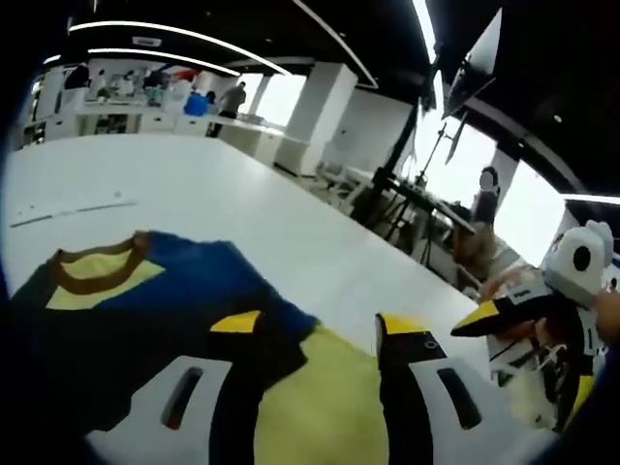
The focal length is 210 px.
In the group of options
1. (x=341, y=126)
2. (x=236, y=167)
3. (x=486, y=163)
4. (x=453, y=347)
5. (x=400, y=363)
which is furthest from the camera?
(x=341, y=126)

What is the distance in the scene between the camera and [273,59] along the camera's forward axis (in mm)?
3669

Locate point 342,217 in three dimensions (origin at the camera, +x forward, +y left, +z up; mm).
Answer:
(499, -57, 27)

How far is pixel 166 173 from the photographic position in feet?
1.091

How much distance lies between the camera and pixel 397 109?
3582mm

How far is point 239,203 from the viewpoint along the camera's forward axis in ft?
1.150

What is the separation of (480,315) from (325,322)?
0.499 feet

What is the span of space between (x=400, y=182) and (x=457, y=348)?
439mm

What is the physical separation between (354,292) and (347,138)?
444.5 centimetres

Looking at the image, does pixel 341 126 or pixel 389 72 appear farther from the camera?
pixel 341 126

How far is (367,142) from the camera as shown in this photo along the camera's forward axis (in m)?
3.968

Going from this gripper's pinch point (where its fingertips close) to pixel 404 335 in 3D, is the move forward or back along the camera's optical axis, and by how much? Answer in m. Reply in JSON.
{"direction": "back", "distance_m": 0.039}

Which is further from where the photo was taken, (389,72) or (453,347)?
(389,72)

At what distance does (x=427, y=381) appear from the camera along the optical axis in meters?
0.049

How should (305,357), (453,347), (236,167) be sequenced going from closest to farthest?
(305,357) < (453,347) < (236,167)

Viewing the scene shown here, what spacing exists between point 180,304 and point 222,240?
0.118m

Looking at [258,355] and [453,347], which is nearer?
[258,355]

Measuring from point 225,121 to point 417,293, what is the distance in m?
2.672

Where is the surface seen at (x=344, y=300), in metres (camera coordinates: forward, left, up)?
(0.239, -0.031, -0.088)

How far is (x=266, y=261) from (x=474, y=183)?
4.203 meters

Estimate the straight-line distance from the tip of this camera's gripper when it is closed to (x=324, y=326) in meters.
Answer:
0.079

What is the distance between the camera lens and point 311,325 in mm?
179

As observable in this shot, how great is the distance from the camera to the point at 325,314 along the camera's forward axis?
0.681 feet

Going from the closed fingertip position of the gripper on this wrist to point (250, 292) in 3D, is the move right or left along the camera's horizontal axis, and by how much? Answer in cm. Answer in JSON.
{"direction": "left", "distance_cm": 6.4}

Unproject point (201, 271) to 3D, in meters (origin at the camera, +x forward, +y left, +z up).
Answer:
(0.180, 0.119, -0.043)

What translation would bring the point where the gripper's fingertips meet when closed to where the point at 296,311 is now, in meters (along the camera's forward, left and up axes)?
(0.062, 0.019, -0.029)

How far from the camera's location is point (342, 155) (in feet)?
13.964
